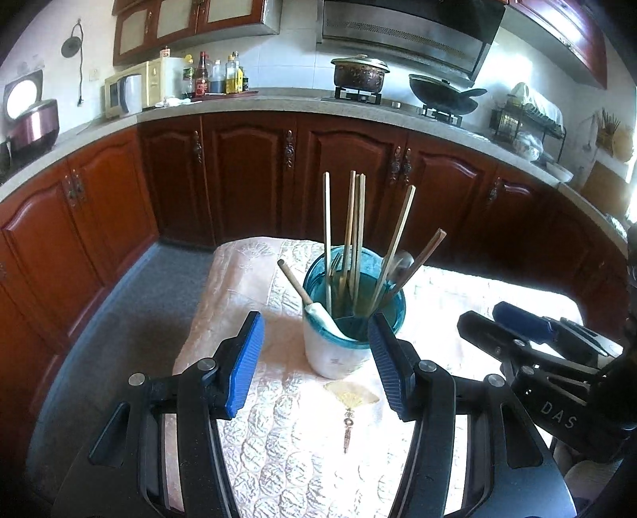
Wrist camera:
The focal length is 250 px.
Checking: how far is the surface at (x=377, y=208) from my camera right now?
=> 94.6 cm
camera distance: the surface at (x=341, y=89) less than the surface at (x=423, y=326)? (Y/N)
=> N
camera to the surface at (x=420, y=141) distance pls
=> 74.7 cm
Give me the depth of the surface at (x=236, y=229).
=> 112.0 cm
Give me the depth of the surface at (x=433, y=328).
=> 37.4 cm
